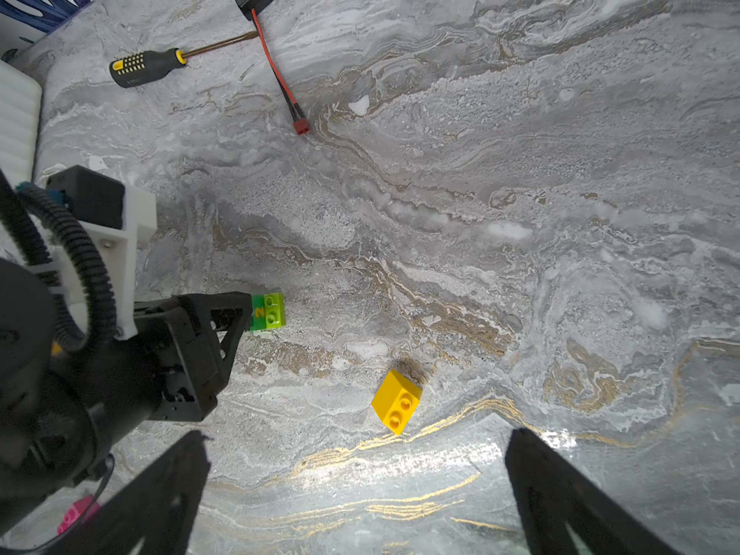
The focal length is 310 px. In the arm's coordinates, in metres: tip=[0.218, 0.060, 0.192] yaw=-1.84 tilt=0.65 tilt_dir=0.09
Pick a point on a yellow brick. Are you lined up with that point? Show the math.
Yellow brick: pixel (397, 399)
Where the gripper would land if it went straight down: (418, 365)
Offset right in the picture ≈ -0.016 m
Offset up in the picture ≈ -0.022 m
Picture right, in the arm's axes = (cos(yaw), sin(yaw)) = (cos(-1.84), sin(-1.84)) = (-0.266, -0.964)
Picture up, in the arm's axes = (-sin(yaw), cos(yaw)) = (0.964, -0.266)
Move = offset right × picture right + offset up × picture up = -0.016 × (-0.266, -0.964) + (-0.022) × (0.964, -0.266) = (-0.017, 0.021) m
Target = tip + move = (0.218, 0.060) + (-0.017, 0.021) = (0.201, 0.081) m
Length of the move = √((-0.017)² + 0.021²) = 0.027 m
Lined up (within 0.02 m)? 0.027 ≥ 0.02, so no
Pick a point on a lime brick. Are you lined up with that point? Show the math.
Lime brick: pixel (274, 309)
Where the gripper would land if it went straight down: (418, 365)
Offset right in the picture ≈ -0.138 m
Offset up in the picture ≈ 0.045 m
Picture right, in the arm's axes = (cos(yaw), sin(yaw)) = (cos(-1.84), sin(-1.84)) = (-0.266, -0.964)
Picture up, in the arm's axes = (-sin(yaw), cos(yaw)) = (0.964, -0.266)
Move = offset right × picture right + offset up × picture up = -0.138 × (-0.266, -0.964) + 0.045 × (0.964, -0.266) = (0.080, 0.121) m
Target = tip + move = (0.218, 0.060) + (0.080, 0.121) = (0.298, 0.181) m
Length of the move = √(0.080² + 0.121²) = 0.145 m
Lined up (within 0.02 m)? 0.145 ≥ 0.02, so no
